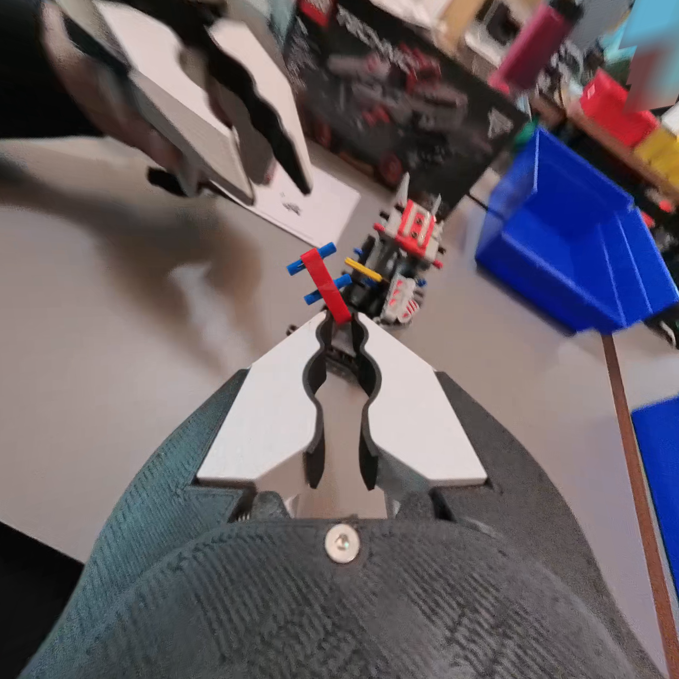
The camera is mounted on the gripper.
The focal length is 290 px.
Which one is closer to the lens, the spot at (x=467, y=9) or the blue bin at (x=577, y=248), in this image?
Looks like the spot at (x=467, y=9).
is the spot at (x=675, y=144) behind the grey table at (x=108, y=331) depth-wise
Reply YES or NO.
YES.
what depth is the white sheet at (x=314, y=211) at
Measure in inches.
I'd say 12.3in.
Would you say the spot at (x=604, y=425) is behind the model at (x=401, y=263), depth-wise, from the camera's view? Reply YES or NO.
YES.
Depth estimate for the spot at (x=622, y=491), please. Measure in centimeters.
It's 29.0cm away.
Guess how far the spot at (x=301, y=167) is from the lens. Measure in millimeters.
Looks like 140mm.
